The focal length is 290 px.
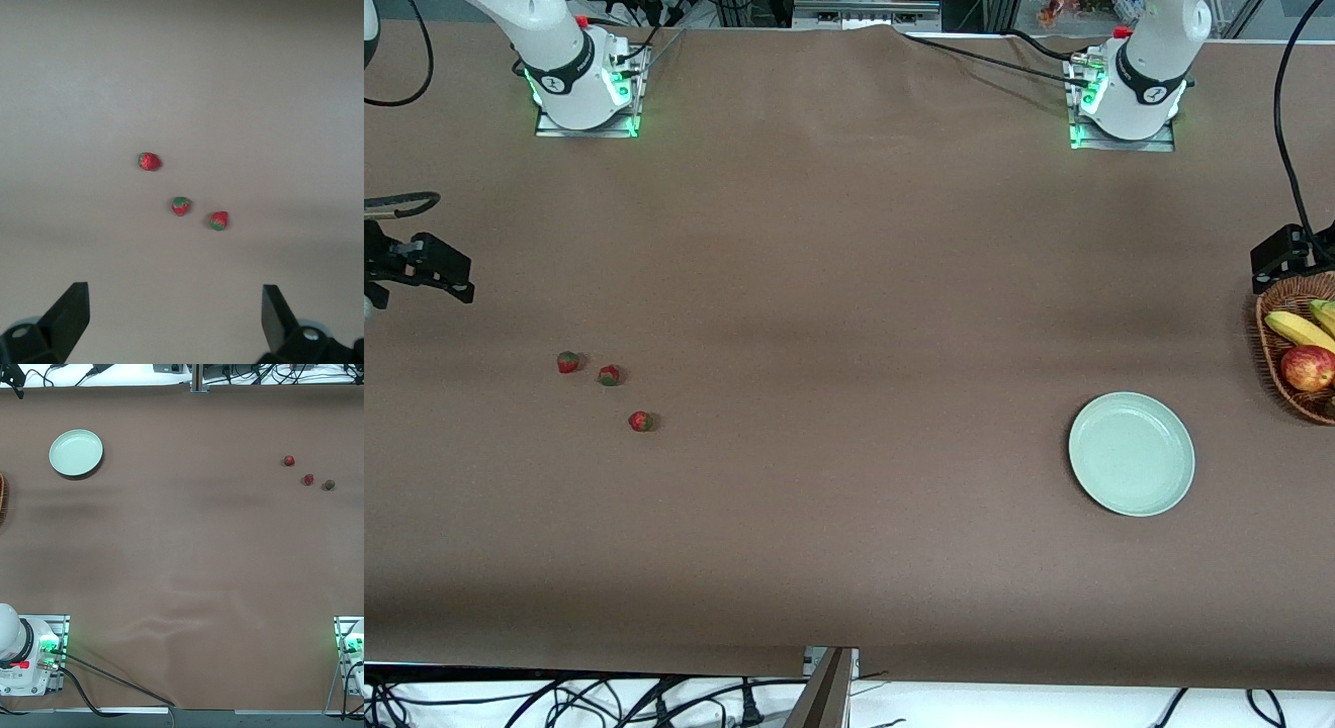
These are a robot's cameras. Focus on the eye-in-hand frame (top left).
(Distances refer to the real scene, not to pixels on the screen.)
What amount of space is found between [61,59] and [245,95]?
1.094 ft

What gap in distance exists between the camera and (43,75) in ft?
1.775

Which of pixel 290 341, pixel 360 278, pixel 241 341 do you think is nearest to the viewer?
pixel 290 341

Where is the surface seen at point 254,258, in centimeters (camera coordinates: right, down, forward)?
(13.9, 14.6, 55.1)

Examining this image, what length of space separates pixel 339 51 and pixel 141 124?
36.5 centimetres

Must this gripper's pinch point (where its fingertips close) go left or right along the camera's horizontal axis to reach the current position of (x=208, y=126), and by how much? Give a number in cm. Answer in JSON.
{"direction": "right", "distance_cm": 4.9}

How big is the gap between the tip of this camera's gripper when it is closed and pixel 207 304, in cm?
45.0

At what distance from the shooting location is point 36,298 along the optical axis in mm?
607

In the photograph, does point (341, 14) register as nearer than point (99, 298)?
Yes

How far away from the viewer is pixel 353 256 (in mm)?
531

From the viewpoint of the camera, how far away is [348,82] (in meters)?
0.488

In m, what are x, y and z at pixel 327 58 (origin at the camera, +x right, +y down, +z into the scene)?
(0.249, -0.212, 0.486)

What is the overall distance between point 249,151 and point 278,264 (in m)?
0.221

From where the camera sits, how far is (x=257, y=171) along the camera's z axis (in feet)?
1.730

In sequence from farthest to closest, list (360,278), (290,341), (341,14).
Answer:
(360,278), (341,14), (290,341)

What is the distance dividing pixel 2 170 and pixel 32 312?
296 millimetres

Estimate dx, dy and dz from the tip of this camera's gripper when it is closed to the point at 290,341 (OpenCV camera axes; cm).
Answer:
(4.0, -0.4, -6.3)

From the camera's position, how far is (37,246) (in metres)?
0.590

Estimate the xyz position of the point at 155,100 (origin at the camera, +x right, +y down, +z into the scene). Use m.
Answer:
(-0.046, -0.146, 0.527)

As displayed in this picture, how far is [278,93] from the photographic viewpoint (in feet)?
1.651

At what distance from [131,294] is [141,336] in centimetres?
9.3

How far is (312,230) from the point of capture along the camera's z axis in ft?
1.745

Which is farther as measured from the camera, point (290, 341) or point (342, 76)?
point (342, 76)

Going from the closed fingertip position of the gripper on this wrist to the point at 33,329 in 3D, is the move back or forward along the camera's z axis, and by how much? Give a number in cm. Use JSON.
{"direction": "back", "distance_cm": 5.3}

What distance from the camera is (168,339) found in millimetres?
591

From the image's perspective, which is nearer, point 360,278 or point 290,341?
point 290,341

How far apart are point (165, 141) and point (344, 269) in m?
0.414
